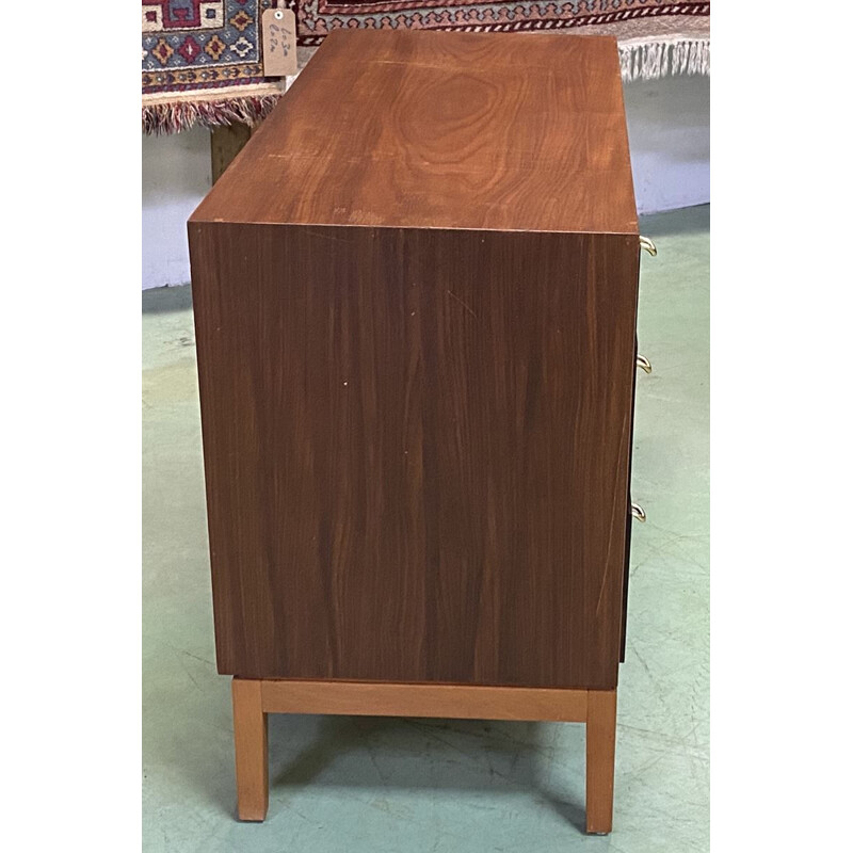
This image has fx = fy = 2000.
### Camera distance of the paper price tag @ (x=279, y=42)?
(a) 2.2 meters
(b) 4.7 meters
(c) 3.2 meters
(d) 1.5 meters
(c) 3.2 meters

### The light wood base frame @ (x=423, y=704) is how far from the camera?
(a) 4.0 meters
(b) 1.1 meters
(c) 2.1 meters
(c) 2.1 meters

### Which has the larger depth value, the surface at (x=403, y=500) or the surface at (x=677, y=562)?
(a) the surface at (x=403, y=500)
(b) the surface at (x=677, y=562)
(b) the surface at (x=677, y=562)

### What is the distance between the light wood base frame @ (x=423, y=704) and the paper price tag @ (x=279, y=42), measured point to point?
(a) 0.9 meters
(b) 0.5 meters
(c) 1.5 meters
(d) 2.4 meters
(c) 1.5 meters

### How far from the camera would you say the surface at (x=391, y=315) is?
(a) 6.3 meters
(b) 3.5 meters
(c) 2.0 meters
(c) 2.0 meters

### What's the depth to the surface at (x=355, y=441)?
(a) 2.0 meters
(b) 3.9 meters
(c) 1.0 meters
(a) 2.0 meters

### Give an estimate of the distance between the surface at (x=391, y=315) and the surface at (x=677, y=562).
(a) 0.7 meters
(b) 1.5 meters
(c) 0.4 meters
(a) 0.7 meters

